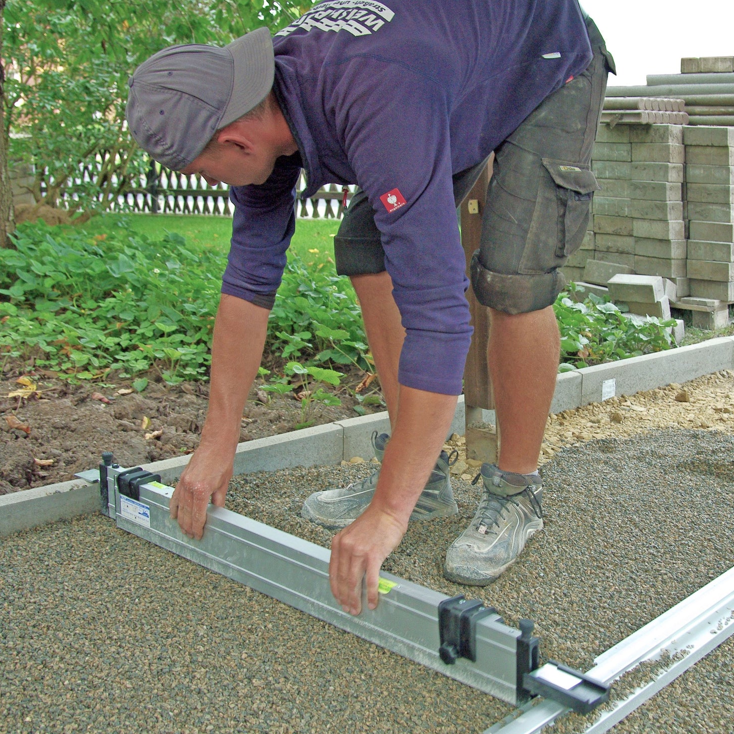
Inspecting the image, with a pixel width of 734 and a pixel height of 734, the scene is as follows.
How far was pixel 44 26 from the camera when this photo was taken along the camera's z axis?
25.7 ft

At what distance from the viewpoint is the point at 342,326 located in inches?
167

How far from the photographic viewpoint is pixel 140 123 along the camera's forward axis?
1.74 meters

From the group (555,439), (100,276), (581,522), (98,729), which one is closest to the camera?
(98,729)

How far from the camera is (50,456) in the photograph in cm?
302

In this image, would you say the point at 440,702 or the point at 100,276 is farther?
the point at 100,276

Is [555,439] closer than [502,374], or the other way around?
[502,374]

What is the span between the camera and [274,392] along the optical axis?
3799 mm

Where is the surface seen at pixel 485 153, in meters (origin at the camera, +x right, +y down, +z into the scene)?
(0.30, -0.55, 2.22)

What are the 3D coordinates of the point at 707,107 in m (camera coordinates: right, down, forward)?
(2.46, -1.88, 6.23)

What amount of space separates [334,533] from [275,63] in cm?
132

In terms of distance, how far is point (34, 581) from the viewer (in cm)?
225

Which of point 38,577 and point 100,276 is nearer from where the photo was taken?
point 38,577

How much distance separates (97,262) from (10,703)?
341cm

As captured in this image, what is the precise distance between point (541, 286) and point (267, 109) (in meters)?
0.86

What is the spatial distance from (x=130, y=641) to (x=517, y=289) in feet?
4.09

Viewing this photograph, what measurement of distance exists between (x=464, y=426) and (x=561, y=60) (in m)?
1.73

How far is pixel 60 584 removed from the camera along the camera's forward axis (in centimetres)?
223

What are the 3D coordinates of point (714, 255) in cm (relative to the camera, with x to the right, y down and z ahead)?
(235, -75, 582)

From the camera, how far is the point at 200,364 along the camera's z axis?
13.1ft

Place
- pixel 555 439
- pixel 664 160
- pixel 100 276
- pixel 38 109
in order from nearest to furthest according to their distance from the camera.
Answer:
pixel 555 439
pixel 100 276
pixel 664 160
pixel 38 109

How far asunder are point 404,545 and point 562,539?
44 centimetres

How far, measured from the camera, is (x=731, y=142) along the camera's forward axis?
577 cm
